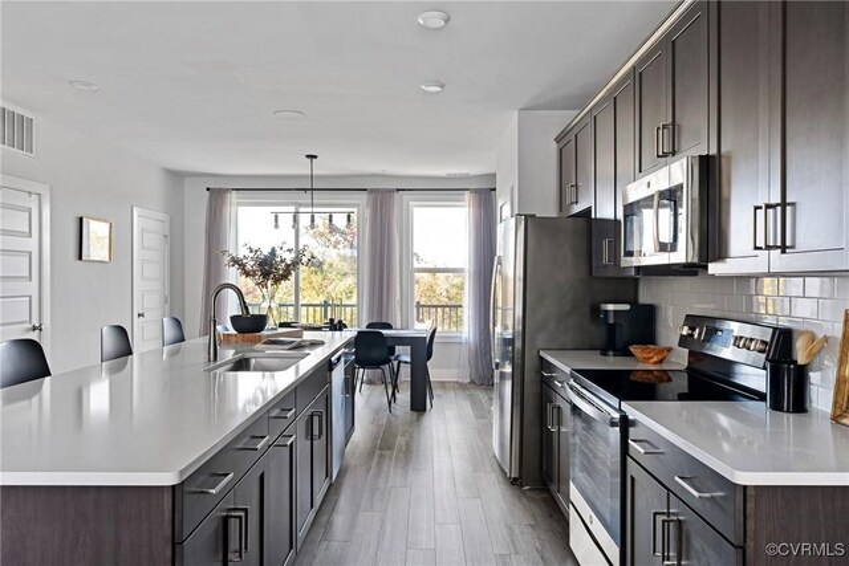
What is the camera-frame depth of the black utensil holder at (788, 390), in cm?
186.3
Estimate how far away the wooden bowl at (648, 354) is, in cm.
303.3
